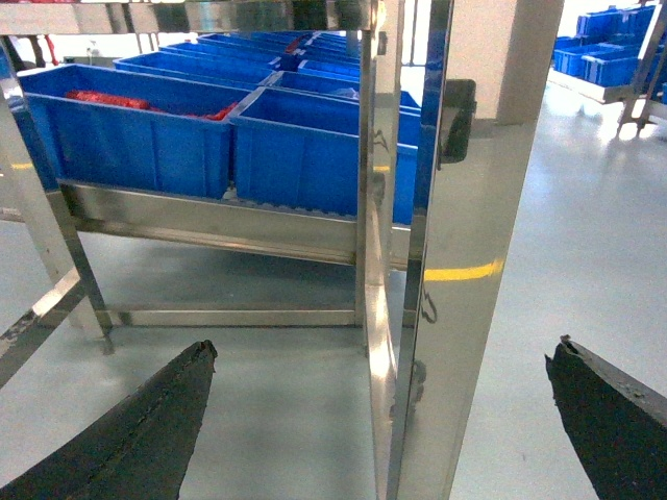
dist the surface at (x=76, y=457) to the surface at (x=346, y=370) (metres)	0.831
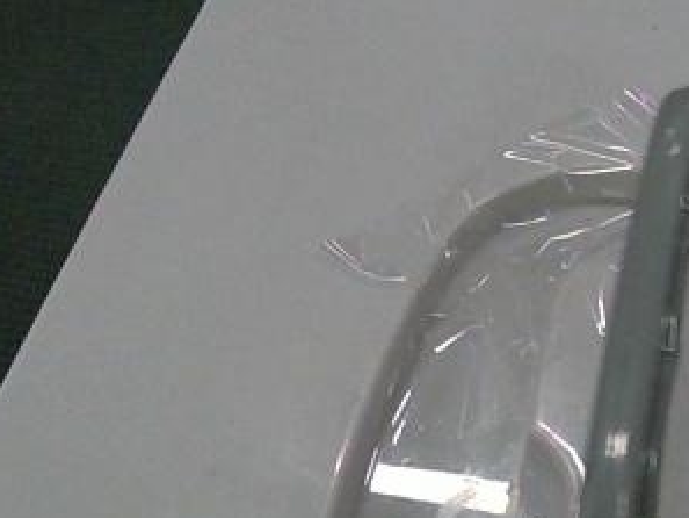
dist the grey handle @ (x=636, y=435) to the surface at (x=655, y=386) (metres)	0.005
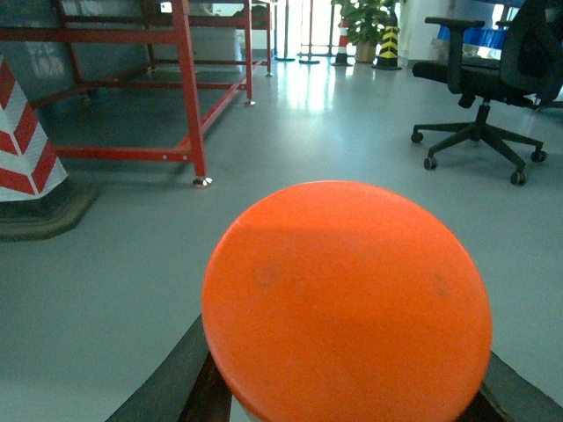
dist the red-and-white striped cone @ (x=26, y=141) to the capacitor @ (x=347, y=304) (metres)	1.348
